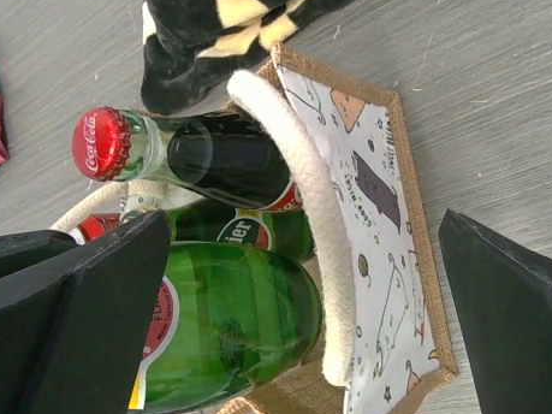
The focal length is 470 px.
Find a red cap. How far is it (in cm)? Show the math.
Location: (101, 135)
Opposite edges: (101, 107), (101, 179)
Size in the image = 179 - 107 = 72 px
Physical size ≈ 2.6 cm
Distance = focal length * physical size / size in the image = 470 * 2.6 / 72 = 17.0 cm
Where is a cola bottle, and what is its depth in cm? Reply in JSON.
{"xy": [218, 154], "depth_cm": 21.6}
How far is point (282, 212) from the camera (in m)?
0.29
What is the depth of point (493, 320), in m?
0.11
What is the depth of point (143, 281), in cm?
12.9
